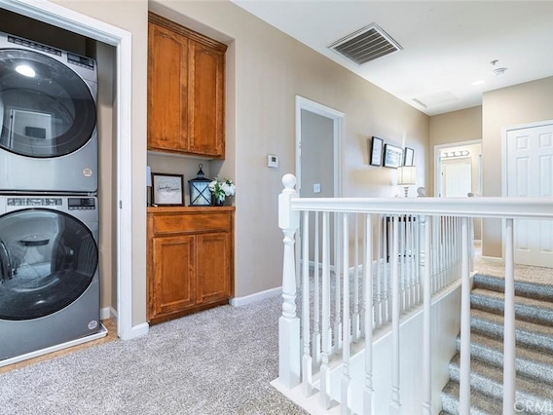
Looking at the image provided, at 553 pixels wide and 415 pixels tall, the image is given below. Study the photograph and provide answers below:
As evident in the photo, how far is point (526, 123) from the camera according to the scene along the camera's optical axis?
4.33 meters

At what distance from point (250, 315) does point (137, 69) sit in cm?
212

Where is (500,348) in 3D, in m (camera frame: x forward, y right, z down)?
(2.88, 2.18, 1.37)

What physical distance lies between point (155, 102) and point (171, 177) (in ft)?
2.19

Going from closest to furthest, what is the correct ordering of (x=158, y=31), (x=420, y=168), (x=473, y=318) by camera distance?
(x=158, y=31)
(x=473, y=318)
(x=420, y=168)

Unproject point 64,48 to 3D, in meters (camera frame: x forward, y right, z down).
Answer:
(2.26, -1.75, -1.31)

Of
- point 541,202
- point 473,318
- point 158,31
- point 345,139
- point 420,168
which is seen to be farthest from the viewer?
point 420,168

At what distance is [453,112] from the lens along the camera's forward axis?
5785 millimetres

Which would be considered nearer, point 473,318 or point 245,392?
point 245,392

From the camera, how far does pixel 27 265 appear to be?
1.72 metres

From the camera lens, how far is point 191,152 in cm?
253

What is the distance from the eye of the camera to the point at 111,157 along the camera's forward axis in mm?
2389

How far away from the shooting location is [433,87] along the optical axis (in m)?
4.63

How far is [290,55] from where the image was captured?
320cm

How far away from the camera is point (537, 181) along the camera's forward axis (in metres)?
4.20

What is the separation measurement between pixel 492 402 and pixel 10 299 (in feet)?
12.7

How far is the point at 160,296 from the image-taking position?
2181 millimetres

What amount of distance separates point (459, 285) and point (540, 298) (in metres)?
0.79

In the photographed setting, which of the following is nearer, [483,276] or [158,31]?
[158,31]

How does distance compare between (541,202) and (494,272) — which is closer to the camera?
(541,202)

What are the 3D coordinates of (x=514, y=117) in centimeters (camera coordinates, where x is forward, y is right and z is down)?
(444, 356, -135)

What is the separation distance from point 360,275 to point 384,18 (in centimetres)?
284

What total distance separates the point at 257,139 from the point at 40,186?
180 cm
